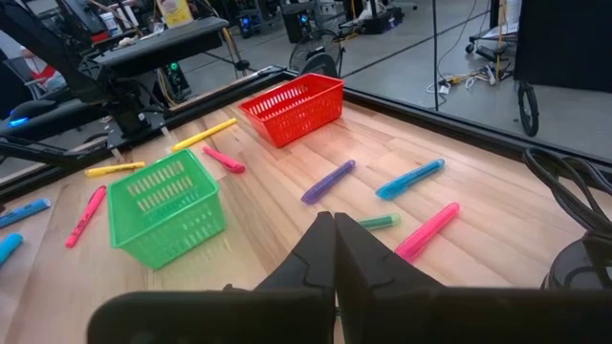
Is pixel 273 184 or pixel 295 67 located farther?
pixel 295 67

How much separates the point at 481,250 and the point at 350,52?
425.6 centimetres

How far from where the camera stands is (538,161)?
11.59 inches

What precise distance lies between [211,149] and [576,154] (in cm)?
48.2

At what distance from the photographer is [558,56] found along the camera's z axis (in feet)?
6.317

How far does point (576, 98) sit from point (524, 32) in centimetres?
54.7

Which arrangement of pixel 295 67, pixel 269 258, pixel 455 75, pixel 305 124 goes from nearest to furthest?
pixel 269 258 < pixel 305 124 < pixel 455 75 < pixel 295 67

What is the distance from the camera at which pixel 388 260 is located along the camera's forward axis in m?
0.069

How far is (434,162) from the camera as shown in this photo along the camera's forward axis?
345mm

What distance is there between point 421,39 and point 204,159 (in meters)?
3.962

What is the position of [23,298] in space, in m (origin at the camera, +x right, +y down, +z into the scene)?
(-0.319, 0.142, 0.349)

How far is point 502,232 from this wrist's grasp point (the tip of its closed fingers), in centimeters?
21.8

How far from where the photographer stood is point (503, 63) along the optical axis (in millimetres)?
2506

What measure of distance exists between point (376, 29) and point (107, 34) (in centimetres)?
357.1

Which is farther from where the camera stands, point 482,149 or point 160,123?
point 160,123

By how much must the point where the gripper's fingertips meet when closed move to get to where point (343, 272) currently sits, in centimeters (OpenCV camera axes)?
(0.0, 0.7, -2.9)

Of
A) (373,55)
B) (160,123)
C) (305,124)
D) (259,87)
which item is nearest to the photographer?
(305,124)

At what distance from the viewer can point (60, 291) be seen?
1.121 ft

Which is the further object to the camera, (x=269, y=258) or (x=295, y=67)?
(x=295, y=67)

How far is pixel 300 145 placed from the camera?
475mm

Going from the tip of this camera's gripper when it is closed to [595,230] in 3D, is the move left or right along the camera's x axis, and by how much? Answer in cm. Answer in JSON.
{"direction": "right", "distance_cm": 17.9}

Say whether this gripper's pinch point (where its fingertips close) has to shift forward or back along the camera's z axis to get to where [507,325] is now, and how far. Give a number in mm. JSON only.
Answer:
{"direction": "back", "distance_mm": 74}

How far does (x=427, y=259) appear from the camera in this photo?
256 mm

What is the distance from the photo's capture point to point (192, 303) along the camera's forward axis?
0.112 ft

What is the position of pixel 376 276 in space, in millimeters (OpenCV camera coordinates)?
(15, 21, 62)

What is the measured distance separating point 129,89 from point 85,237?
13.78 inches

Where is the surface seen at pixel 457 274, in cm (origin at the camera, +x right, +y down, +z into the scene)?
(12.0, 7.8, 23.7)
